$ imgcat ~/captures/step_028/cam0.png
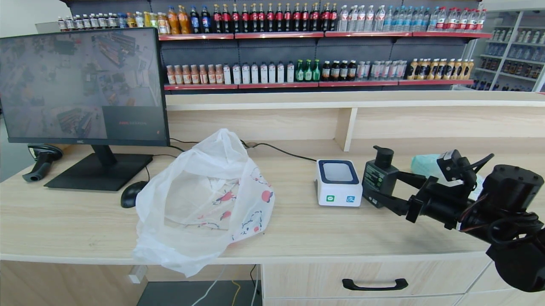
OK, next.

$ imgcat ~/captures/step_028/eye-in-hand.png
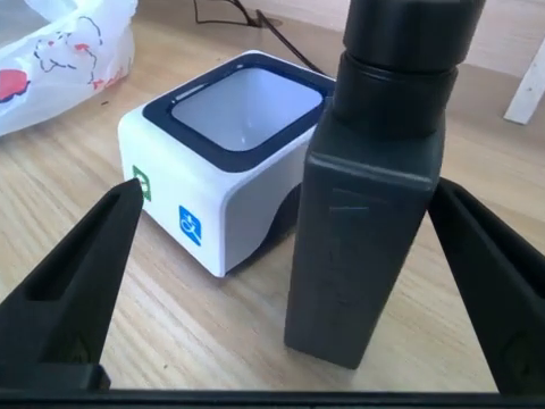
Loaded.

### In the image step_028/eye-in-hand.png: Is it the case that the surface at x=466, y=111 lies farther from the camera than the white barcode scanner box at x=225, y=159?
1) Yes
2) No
1

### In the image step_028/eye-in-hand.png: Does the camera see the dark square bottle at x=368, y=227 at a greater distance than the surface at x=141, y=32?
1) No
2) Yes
1

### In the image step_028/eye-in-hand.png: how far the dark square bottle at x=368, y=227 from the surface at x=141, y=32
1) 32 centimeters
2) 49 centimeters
2

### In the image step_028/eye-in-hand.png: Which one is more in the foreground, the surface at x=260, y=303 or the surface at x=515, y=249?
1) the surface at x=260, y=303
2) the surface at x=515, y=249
2

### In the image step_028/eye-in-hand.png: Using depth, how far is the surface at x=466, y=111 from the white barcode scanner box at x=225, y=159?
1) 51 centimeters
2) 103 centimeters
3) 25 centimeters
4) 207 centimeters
3

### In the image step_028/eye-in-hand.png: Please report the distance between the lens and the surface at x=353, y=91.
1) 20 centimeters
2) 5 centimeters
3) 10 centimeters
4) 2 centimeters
3

